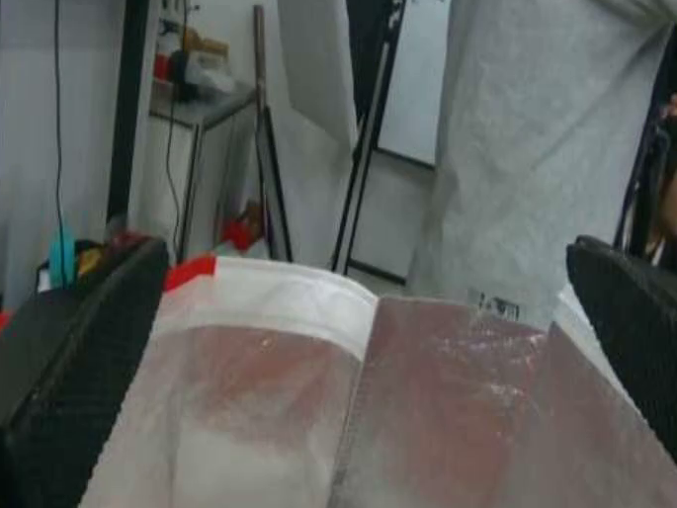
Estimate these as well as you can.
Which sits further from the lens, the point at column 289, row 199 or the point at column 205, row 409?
the point at column 289, row 199
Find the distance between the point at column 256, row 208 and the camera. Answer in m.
2.83 meters
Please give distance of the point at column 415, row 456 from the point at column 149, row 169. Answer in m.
1.53 meters
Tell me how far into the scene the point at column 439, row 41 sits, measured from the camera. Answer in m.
2.35 meters
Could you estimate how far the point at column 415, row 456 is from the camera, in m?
0.31 meters
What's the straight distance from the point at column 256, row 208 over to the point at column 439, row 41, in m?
1.24 meters
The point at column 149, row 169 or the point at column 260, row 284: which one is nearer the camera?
the point at column 260, row 284
